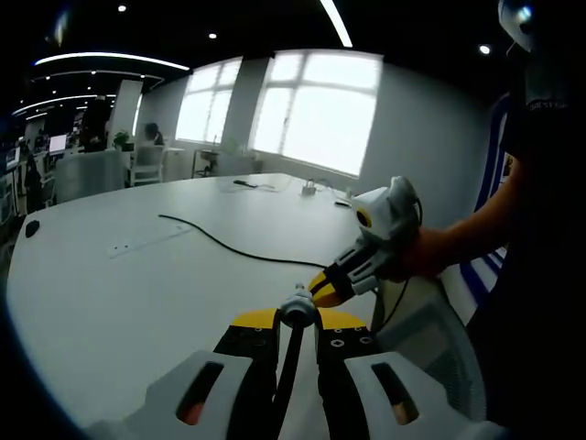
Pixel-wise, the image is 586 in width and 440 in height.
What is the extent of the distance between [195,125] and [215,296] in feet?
14.78

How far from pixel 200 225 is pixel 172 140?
488.2cm

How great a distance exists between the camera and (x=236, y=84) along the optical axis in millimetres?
2866

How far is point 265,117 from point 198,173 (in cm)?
156.7

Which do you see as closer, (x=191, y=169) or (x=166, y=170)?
(x=166, y=170)

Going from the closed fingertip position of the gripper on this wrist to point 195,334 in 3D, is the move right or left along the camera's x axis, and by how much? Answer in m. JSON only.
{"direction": "left", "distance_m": 0.171}

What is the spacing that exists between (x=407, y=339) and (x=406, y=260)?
0.540ft

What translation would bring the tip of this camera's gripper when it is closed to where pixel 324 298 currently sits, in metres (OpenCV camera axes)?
(0.031, 0.037, 0.112)

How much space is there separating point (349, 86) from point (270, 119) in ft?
4.42

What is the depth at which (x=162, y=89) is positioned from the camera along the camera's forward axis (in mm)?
3967

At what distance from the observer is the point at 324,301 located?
0.747 feet

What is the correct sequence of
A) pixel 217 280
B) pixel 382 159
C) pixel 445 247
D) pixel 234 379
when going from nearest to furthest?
pixel 234 379 < pixel 445 247 < pixel 217 280 < pixel 382 159

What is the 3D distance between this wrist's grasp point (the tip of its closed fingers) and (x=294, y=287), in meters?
0.34

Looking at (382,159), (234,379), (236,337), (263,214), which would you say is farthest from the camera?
(382,159)

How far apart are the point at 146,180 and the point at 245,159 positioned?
164.6 centimetres

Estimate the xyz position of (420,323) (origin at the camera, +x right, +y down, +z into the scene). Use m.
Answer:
(0.211, 0.171, 0.246)

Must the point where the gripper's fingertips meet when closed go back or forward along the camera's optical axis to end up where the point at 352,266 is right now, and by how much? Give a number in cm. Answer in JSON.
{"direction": "forward", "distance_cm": 14.5}

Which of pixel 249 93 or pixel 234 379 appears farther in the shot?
pixel 249 93

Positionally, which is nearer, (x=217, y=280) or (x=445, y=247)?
(x=445, y=247)

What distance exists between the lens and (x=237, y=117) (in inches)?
117.37

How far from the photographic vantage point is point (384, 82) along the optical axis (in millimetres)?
1852

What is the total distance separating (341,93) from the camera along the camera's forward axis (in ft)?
7.24

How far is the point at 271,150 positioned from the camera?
2901 mm

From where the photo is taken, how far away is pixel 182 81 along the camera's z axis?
3.54 metres

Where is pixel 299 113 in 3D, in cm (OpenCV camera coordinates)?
(4.9, -160.9, 255.0)

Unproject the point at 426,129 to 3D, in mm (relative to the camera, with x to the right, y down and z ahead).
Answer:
(1574, -1120, 1767)

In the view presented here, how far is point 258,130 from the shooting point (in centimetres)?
294.0
